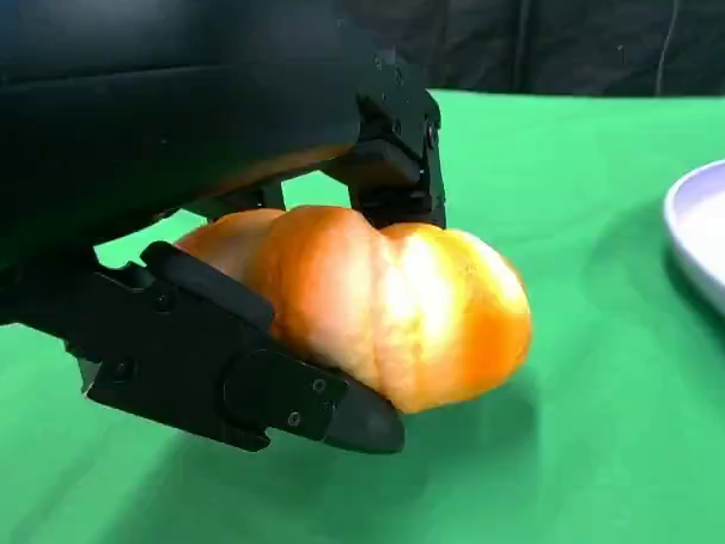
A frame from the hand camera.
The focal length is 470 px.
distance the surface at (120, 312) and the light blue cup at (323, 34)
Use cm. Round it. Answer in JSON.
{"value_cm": null}
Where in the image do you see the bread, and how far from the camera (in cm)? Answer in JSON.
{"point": [387, 304], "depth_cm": 10}
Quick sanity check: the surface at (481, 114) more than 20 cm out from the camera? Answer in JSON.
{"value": true}
